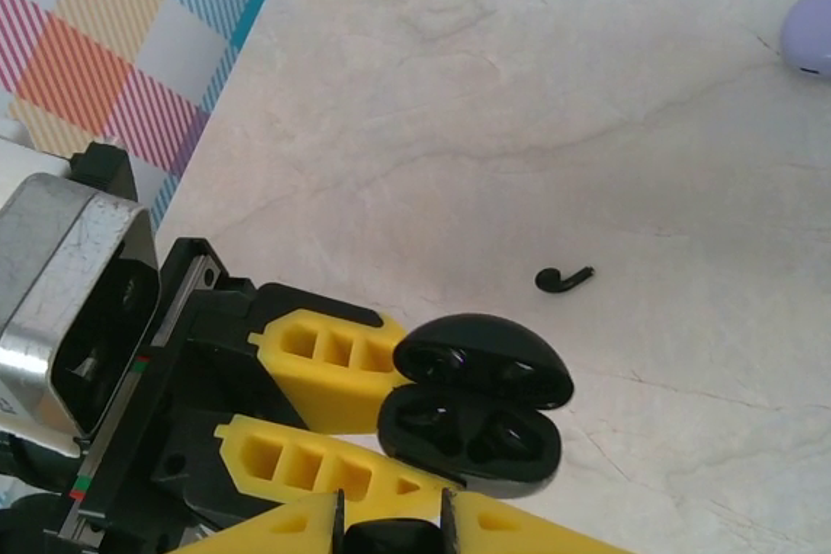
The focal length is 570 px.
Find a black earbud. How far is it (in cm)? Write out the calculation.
Pixel: (551, 281)
Endpoints: (535, 281), (587, 279)
Span in the image = √((587 − 535)² + (281 − 279)²) = 52 px
Real span ≈ 2.9 cm
Distance from the camera = focal length × real span ÷ span in the image = 570 × 2.9 ÷ 52 = 31.8 cm
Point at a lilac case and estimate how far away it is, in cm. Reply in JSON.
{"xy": [818, 34], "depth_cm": 27.3}
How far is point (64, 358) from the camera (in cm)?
10.2
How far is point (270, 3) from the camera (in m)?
0.625
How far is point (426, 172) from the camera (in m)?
0.423
